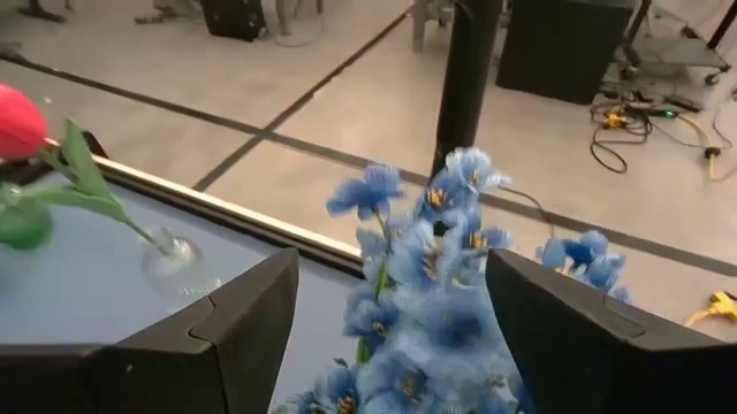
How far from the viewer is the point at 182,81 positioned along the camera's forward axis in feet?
8.612

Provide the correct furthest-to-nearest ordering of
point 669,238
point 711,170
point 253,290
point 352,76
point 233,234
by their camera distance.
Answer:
point 352,76, point 711,170, point 669,238, point 233,234, point 253,290

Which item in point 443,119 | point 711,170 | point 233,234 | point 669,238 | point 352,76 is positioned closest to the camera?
point 233,234

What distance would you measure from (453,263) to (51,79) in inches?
140.11

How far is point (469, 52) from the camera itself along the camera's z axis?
3.627 ft

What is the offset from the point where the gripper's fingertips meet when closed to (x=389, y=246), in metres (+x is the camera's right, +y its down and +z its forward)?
(-0.001, 0.000, 0.050)

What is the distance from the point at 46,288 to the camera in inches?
18.71

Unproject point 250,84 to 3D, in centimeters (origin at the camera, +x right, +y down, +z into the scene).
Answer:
(-79.3, -81.3, 256.4)

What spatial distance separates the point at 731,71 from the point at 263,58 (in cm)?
318.5

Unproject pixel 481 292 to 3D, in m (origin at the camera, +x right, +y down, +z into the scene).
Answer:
(0.040, 0.031, 0.130)

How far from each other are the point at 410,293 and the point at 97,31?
4.262 metres

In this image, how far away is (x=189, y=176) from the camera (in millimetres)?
1893

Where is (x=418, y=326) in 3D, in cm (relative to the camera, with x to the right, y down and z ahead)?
(1.9, 4.4, 13.4)

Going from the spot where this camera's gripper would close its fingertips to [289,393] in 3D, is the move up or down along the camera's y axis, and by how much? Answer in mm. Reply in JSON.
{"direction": "down", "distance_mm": 178}

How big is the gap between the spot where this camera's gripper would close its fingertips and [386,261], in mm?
50

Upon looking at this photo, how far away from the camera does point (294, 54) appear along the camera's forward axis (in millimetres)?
2865

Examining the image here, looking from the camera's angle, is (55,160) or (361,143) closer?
(55,160)

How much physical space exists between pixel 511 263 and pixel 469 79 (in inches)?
46.45

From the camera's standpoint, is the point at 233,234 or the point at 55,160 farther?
the point at 233,234

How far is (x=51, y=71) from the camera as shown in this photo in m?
2.801

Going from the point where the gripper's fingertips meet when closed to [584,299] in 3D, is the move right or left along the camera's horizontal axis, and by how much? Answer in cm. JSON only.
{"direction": "right", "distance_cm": 3.3}

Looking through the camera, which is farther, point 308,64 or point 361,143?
point 308,64

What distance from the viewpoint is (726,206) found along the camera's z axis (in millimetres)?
1666

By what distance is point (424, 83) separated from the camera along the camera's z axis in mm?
2501

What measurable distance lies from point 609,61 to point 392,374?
8.068 feet

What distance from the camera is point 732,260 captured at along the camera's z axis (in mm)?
1468

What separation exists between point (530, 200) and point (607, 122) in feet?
2.780
